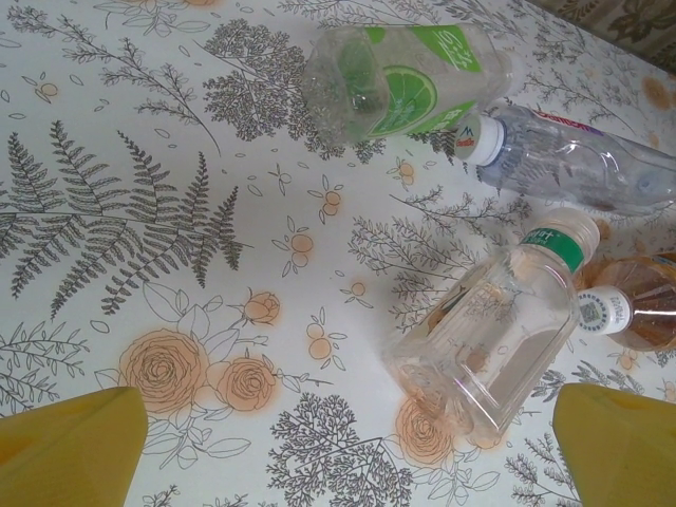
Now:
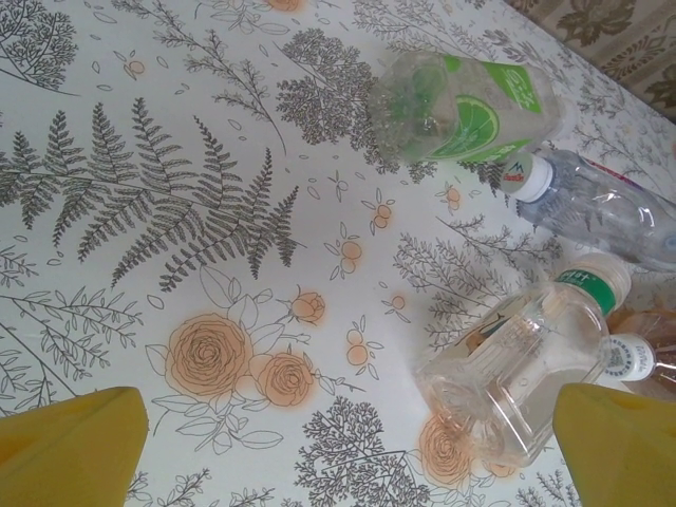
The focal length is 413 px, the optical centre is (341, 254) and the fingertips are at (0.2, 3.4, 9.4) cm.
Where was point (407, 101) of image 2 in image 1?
[336, 81]
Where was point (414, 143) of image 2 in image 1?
[351, 123]
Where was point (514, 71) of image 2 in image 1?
[447, 31]
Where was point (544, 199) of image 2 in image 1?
[500, 160]
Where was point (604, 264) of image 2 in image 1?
[570, 218]
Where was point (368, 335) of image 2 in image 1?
[329, 327]
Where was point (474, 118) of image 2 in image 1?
[407, 88]
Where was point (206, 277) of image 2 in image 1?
[150, 293]
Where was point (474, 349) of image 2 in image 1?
[433, 327]
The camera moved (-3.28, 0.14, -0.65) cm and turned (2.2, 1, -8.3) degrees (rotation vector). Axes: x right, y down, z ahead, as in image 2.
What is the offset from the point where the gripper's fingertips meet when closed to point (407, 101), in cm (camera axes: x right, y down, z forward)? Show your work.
Match in image 1: (336, 81)
Lens distortion: small
Corrected for the turn = (336, 81) rotated by (-2.2, -1, 8.3) degrees = (352, 100)
Shift in x = 352 - 407 = -55 px
Pixels from centre = 352 - 341 = 11 px
Depth = (focal length · move right - pixels from centre · move ahead) / shift = (413 · (-3.28) - 11 · (-0.65)) / (-55) = (-1354.64 - (-7.15)) / (-55) = -1347.49 / (-55) = 24.5 cm
Right of the camera = (x - centre x) · depth / focal length = (407 - 341) · 24.5 / 413 = 3.9 cm
Down from the camera = (y - centre y) · depth / focal length = (101 - 254) · 24.5 / 413 = -9.1 cm
Offset = (right, down, depth) - fingertips = (3.9, -9.1, 24.5) - (0.2, 3.4, 9.4) = (3.7, -12.5, 15.1) cm
Between the fingers? no
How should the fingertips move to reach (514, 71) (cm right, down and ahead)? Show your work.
Match in image 1: (447, 31)
Lens distortion: small
Corrected for the turn = (447, 31) rotated by (-2.2, -1, 8.3) degrees = (467, 69)
Shift in x = 467 - 514 = -47 px
Pixels from centre = 467 - 341 = 126 px
Depth = (focal length · move right - pixels from centre · move ahead) / shift = (413 · (-3.28) - 126 · (-0.65)) / (-47) = (-1354.64 - (-81.9)) / (-47) = -1272.74 / (-47) = 27.1 cm
Right of the camera ≈ 11.5 cm
Down from the camera ≈ -12.1 cm
Offset = (right, down, depth) - fingertips = (11.5, -12.1, 27.1) - (0.2, 3.4, 9.4) = (11.3, -15.5, 17.7) cm
Between the fingers? no
